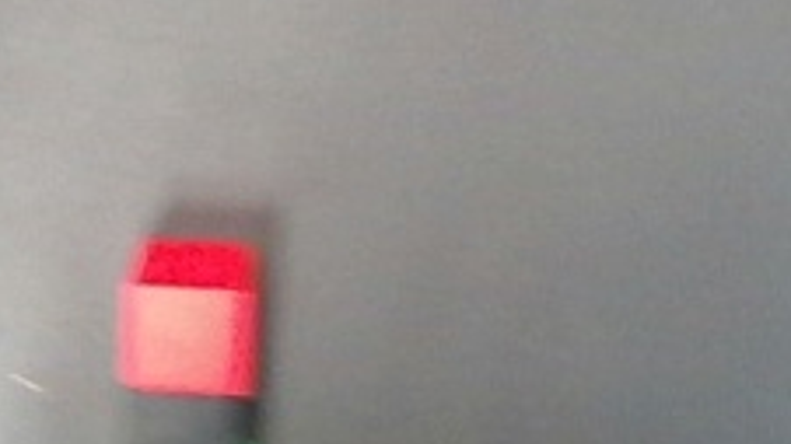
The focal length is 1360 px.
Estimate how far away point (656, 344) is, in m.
0.434
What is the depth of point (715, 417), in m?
0.443
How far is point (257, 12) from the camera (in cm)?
40.2
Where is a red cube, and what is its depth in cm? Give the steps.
Position in the image: (187, 330)
Edges: (187, 242), (187, 393)
Size in the image = 393 - 242 = 151 px
Physical size ~ 4.6 cm
Distance = focal length * physical size / size in the image = 1360 * 4.6 / 151 = 41.4 cm
